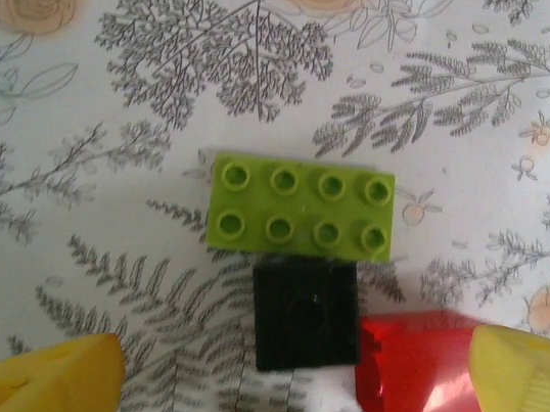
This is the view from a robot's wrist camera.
If the image were wrongly displayed as its mirror image, which way would one look from the red brick at (417, 377) to find the lime oblong brick at (302, 207), left or right?
A. left
B. right
B
Trimming a strip off just one side edge, which side, right or left, would you crop to cut out the lime oblong brick at (302, 207) but keep the red brick at (417, 377)?
A. left
B. right
A
